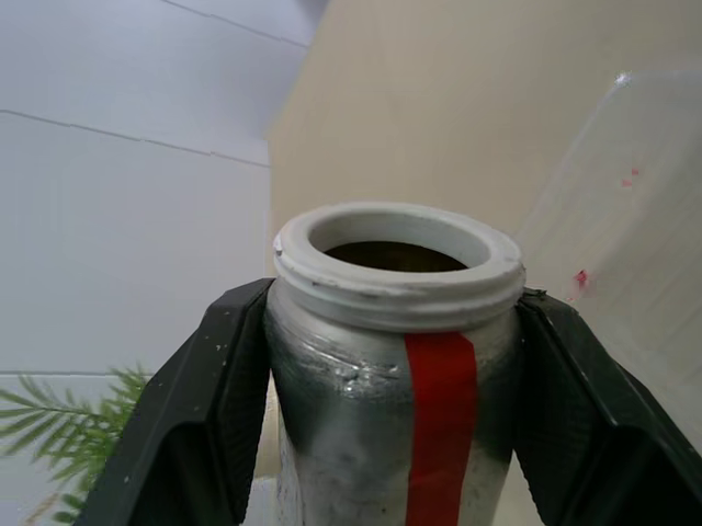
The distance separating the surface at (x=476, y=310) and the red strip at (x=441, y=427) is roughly 1.9 centimeters.
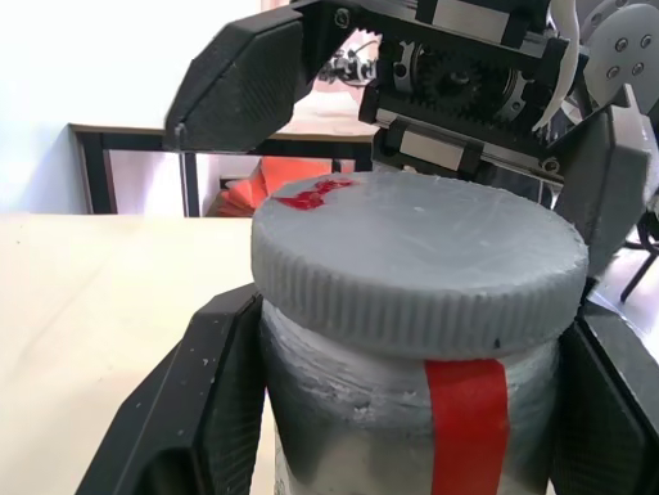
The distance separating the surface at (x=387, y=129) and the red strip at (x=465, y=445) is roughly 11.2 centimeters.
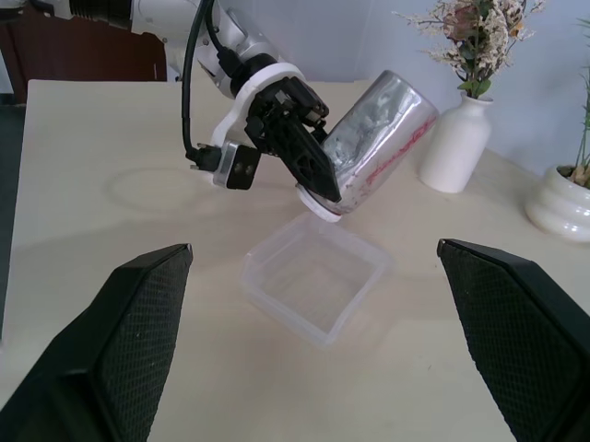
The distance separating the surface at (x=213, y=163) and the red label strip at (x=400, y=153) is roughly 14.6 centimeters.
